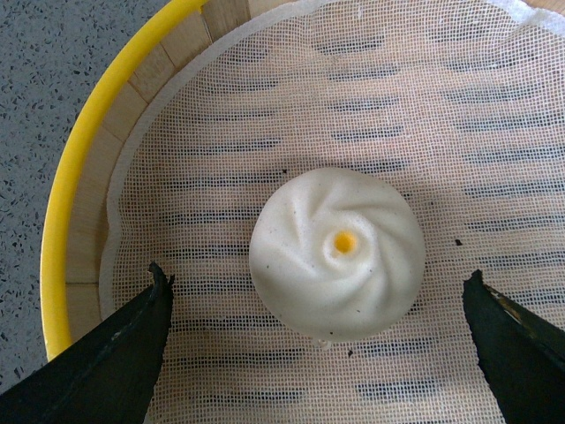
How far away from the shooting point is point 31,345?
15.1 cm

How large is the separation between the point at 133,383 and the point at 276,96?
0.111m

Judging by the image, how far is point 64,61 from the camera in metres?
0.177

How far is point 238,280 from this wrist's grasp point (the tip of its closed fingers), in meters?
0.038

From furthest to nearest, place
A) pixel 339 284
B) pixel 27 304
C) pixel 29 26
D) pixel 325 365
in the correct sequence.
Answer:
pixel 29 26 → pixel 27 304 → pixel 325 365 → pixel 339 284

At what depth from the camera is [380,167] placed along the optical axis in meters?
0.138

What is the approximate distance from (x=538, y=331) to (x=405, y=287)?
34 millimetres

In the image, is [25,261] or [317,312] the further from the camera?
[25,261]

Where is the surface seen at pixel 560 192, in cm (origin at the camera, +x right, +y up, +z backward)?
(10.6, 1.0, -13.3)

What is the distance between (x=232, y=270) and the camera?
5.18 inches

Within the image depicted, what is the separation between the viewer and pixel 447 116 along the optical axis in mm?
139

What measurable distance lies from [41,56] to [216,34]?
110 mm

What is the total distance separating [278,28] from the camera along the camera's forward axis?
137mm

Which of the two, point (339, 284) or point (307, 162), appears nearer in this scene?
point (339, 284)

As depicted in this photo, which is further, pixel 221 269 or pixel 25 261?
pixel 25 261

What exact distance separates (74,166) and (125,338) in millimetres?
59

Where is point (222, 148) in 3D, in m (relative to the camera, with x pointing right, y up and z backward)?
(-0.023, 0.027, -0.138)

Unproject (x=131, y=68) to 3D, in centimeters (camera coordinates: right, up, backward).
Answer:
(-4.8, 4.7, -11.1)

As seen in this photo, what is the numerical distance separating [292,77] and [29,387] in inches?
5.06

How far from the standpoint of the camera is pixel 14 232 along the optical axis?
0.527ft

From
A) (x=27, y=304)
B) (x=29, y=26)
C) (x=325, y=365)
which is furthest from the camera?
(x=29, y=26)

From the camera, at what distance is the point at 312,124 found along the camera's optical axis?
5.53 inches

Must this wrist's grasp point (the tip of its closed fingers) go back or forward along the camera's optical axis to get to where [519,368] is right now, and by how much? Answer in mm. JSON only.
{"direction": "back", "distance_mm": 24}

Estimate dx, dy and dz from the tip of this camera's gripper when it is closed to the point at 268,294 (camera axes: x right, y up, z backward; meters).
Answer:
(-0.013, -0.002, -0.005)

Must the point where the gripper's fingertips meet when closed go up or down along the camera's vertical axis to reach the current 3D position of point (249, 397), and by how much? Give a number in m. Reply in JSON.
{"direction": "down", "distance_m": 0.042}

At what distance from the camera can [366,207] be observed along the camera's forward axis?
104 millimetres

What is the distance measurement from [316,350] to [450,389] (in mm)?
49
